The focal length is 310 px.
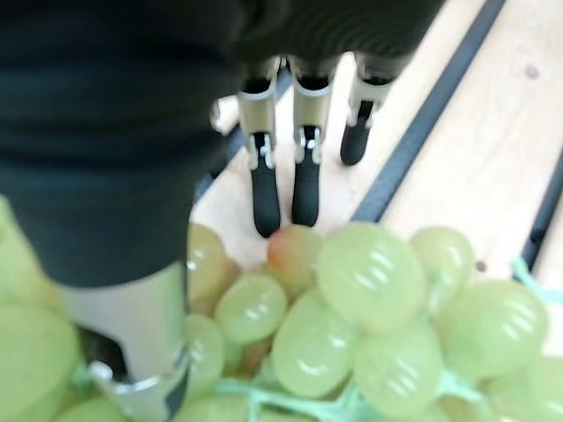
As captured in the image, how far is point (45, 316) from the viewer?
78 mm

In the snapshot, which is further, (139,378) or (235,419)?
(235,419)

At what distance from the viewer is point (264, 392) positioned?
9.4 cm

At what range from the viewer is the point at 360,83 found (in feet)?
0.416

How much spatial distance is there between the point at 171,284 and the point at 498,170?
0.595ft

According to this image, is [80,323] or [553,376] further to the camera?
[553,376]

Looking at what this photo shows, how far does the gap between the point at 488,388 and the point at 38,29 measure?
0.135 metres

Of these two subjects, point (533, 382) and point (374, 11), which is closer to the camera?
point (374, 11)

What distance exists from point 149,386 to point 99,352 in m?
0.015

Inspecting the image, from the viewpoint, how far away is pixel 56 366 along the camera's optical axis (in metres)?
0.074

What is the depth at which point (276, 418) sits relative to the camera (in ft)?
0.291

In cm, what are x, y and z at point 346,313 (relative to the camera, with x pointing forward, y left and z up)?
(8.6, -1.8, -2.9)

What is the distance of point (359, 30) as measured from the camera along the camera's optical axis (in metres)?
0.069

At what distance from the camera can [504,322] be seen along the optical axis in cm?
8.9

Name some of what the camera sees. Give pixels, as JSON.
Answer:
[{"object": "grapes", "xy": [359, 323]}]

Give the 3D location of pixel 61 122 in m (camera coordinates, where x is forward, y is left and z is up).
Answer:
(0.041, 0.030, 0.012)

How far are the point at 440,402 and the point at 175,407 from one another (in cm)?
8.1

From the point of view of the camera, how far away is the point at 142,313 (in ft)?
0.190
